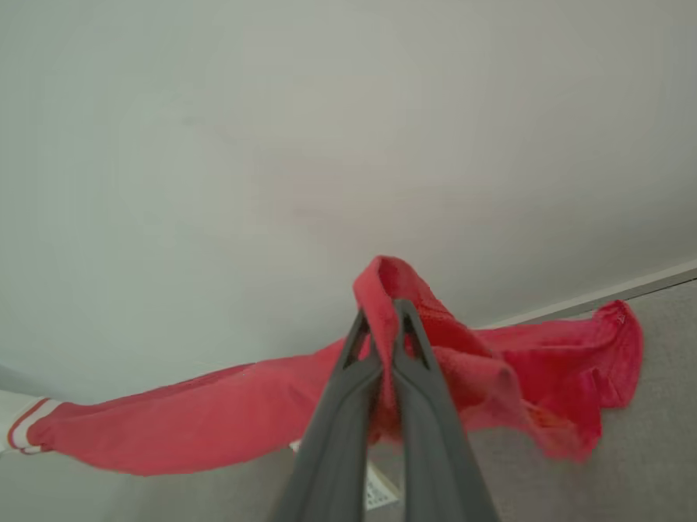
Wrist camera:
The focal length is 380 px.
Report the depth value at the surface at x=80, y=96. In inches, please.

Approximately 17.4 inches.

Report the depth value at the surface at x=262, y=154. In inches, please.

Approximately 17.8 inches.

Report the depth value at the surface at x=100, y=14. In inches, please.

Approximately 14.5 inches.

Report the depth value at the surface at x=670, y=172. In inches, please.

Approximately 14.3 inches.

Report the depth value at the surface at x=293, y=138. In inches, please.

Approximately 16.8 inches.

